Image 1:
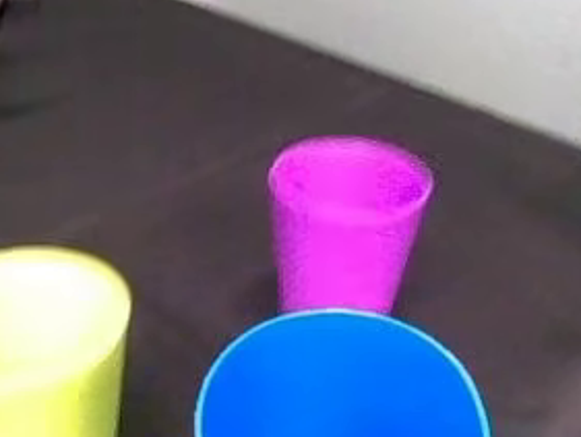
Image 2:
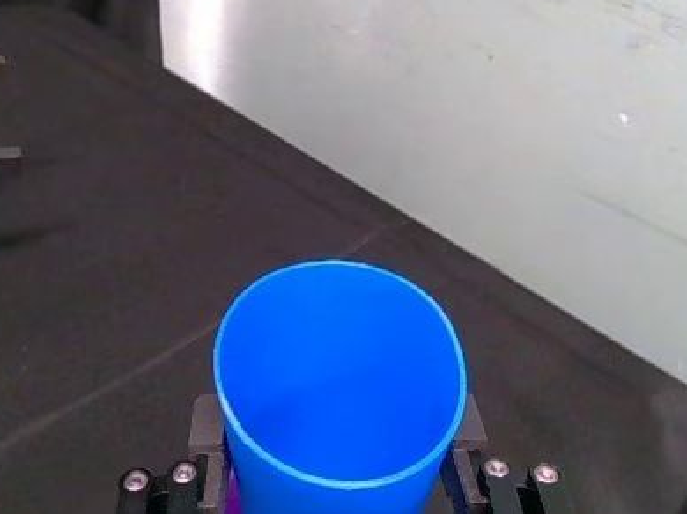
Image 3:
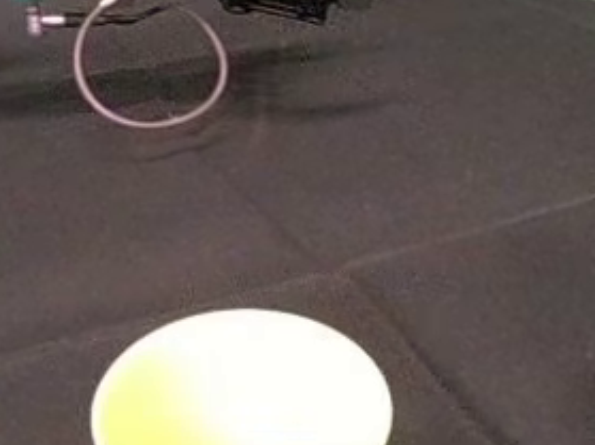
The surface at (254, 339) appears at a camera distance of 20.4cm.
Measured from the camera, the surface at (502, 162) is 45.1cm away.
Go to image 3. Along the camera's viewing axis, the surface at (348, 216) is 40.6cm out.
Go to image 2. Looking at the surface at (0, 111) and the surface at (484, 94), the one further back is the surface at (484, 94).
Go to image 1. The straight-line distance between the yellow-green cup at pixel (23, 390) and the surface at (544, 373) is 23.4cm.
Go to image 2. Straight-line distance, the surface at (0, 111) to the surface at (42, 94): 4.9cm.
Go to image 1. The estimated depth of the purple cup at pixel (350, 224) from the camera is 30.1cm.
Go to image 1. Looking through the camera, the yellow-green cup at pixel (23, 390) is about 21.0cm away.
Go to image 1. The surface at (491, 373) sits 35.3cm from the camera.
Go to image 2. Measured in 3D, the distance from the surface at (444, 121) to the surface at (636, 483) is 52.5cm.
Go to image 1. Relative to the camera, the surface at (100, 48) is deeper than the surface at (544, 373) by 31.0cm.
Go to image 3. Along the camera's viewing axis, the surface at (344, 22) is 64.9cm out.
